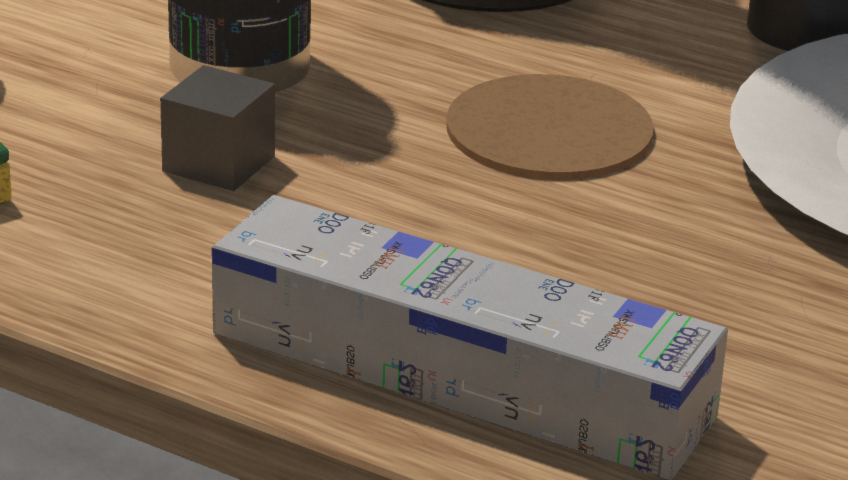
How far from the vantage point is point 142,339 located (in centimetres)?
92.0

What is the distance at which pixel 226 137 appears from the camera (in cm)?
100.8

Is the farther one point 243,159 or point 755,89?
point 755,89

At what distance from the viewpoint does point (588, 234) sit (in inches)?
39.34

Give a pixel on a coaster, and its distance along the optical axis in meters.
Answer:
(549, 127), 1.071 meters

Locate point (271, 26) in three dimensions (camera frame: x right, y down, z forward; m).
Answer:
(-0.070, -0.098, 1.082)

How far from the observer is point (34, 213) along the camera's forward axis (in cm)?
99.9

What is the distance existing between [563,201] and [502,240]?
44 millimetres

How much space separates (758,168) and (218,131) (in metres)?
0.233

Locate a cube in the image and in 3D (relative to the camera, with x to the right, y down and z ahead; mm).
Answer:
(218,127), at (-87, -48, 1008)

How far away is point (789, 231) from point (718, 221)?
30mm

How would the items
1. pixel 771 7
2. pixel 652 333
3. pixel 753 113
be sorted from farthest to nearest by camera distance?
1. pixel 771 7
2. pixel 753 113
3. pixel 652 333

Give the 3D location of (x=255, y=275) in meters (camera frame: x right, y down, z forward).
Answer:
(-0.064, 0.013, 0.900)

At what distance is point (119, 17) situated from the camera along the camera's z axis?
3.816 feet

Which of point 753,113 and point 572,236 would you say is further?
point 753,113

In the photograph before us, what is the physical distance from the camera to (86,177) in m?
1.027

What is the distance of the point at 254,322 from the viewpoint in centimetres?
91.1

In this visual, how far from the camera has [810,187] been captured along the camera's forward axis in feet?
3.332

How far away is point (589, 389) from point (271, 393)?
12.4cm
